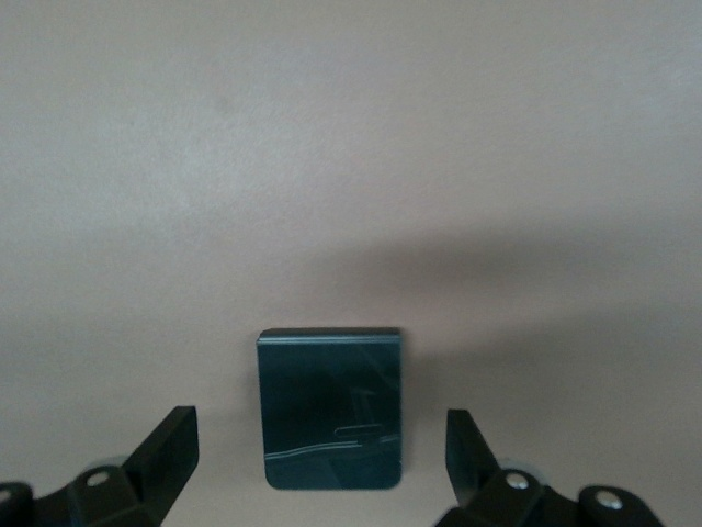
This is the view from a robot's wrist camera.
range to pixel (375, 186) - 212 mm.
the black phone at pixel (331, 407) to pixel (95, 459) straight line - 143 mm.
which farther pixel (95, 459) or pixel (538, 86) - Pixel (95, 459).
dist pixel (197, 246) to pixel (428, 165) - 125 mm.
